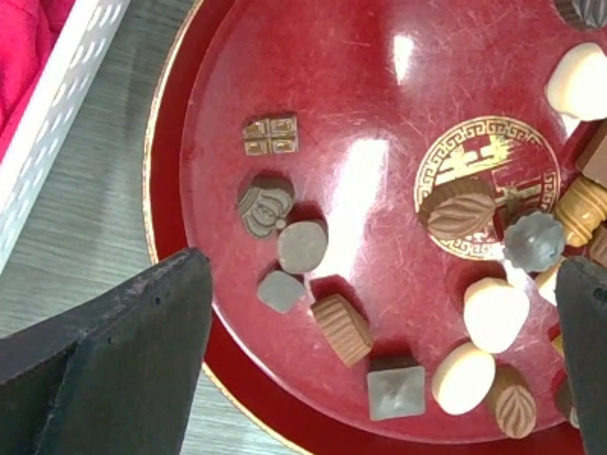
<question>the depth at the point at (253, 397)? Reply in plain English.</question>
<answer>The point at (253, 397) sits 31.9 cm from the camera.</answer>
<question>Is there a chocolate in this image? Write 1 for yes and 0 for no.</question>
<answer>1</answer>
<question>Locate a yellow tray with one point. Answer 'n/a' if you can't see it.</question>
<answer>n/a</answer>
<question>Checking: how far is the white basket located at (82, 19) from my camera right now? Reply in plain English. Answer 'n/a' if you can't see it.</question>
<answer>From the lens, the white basket located at (82, 19) is about 20.1 cm away.</answer>
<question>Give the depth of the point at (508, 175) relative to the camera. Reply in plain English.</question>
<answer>In camera coordinates, the point at (508, 175) has a depth of 29.8 cm.</answer>
